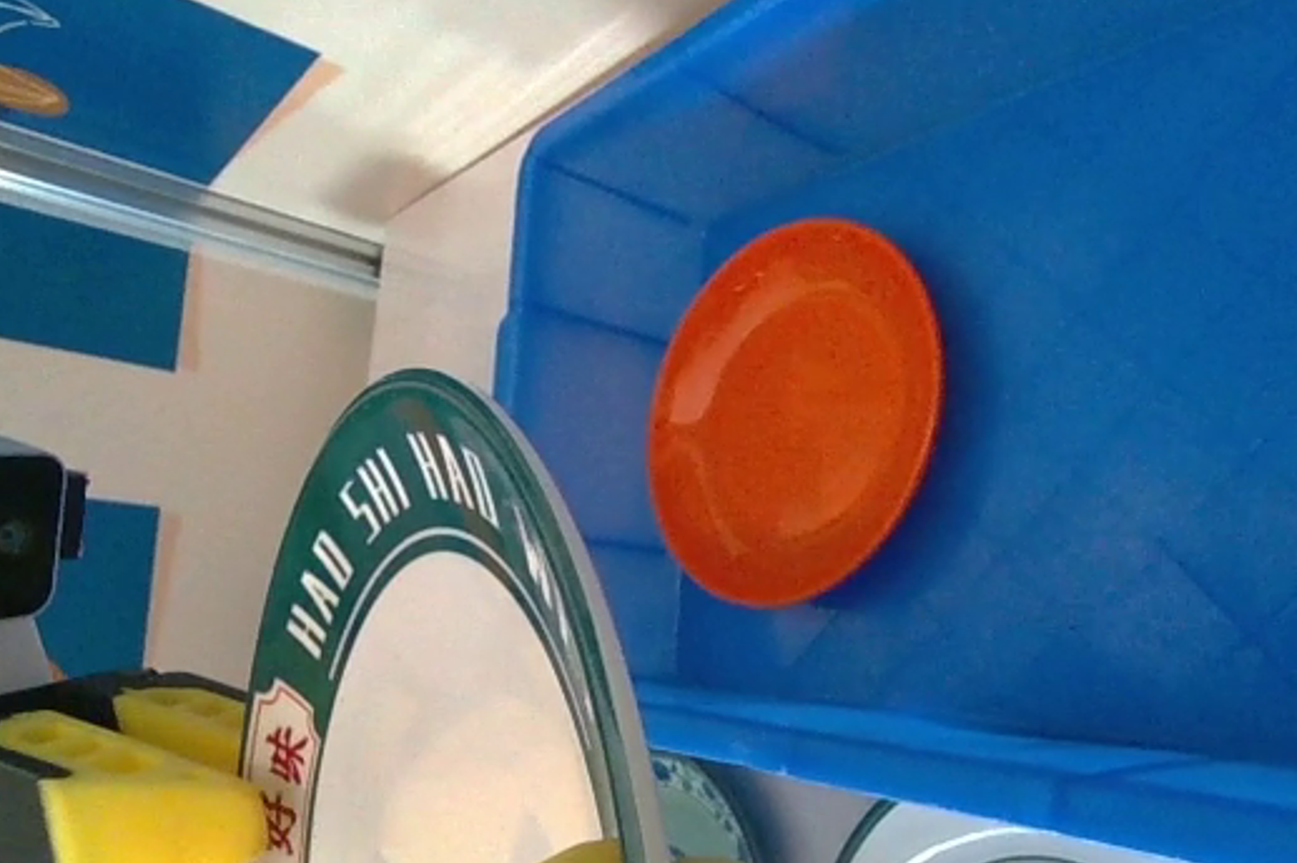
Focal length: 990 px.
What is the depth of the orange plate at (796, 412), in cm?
37.2
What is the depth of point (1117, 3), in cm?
28.4
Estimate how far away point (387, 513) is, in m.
0.16
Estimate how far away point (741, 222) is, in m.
0.44
